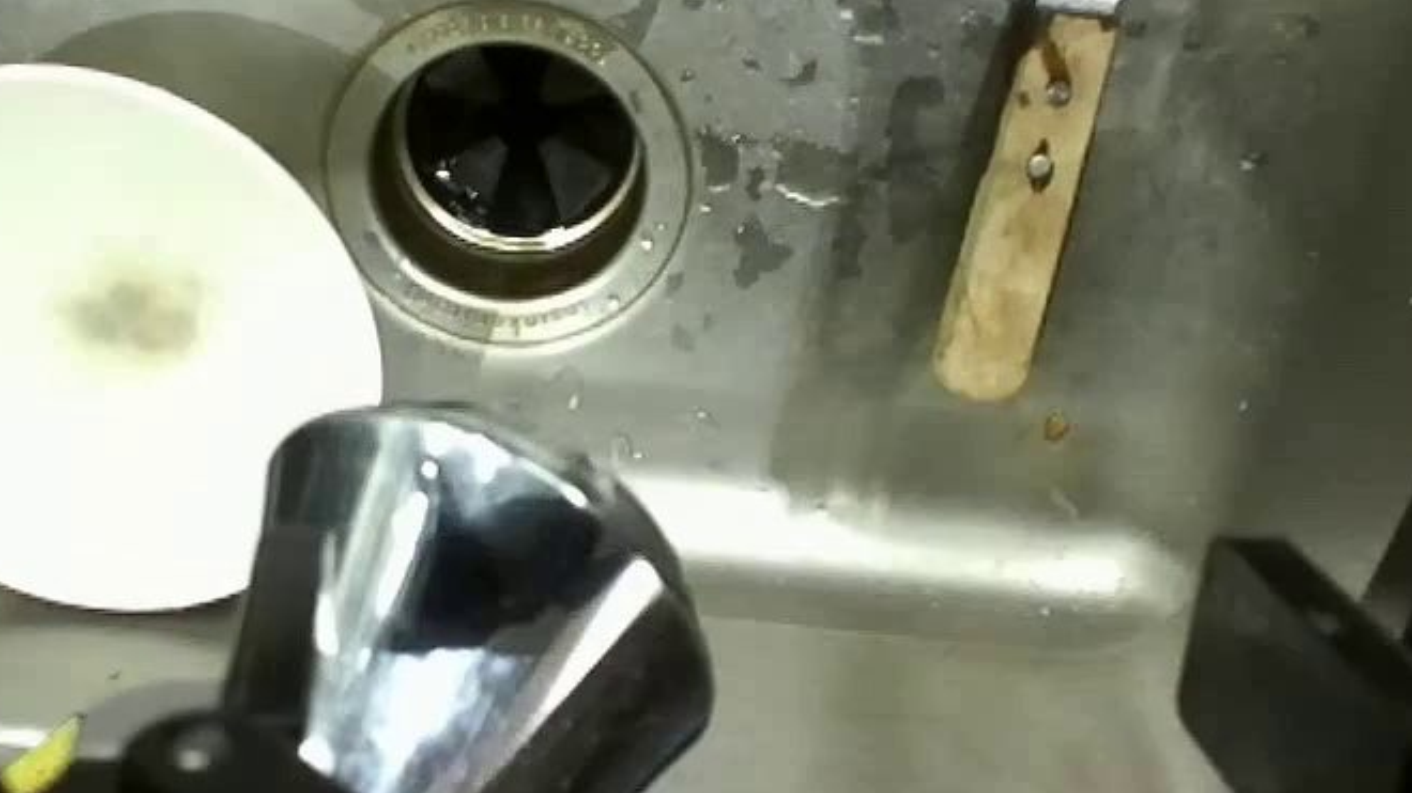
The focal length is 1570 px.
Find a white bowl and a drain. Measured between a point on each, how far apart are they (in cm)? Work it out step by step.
White bowl: at (78, 319), depth ~ 48.8 cm
Drain: at (505, 127), depth ~ 49.9 cm
Offset in the image plane ~ 14.7 cm
Depth offset = 49.9 - 48.8 = 1.1 cm
Straight-line distance = sqrt(offset in the image plane**2 + depth offset**2) = sqrt(14.7**2 + 1.1**2) = 14.7 cm
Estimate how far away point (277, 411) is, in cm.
48.0
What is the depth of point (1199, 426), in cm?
48.4
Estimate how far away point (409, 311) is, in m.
0.525
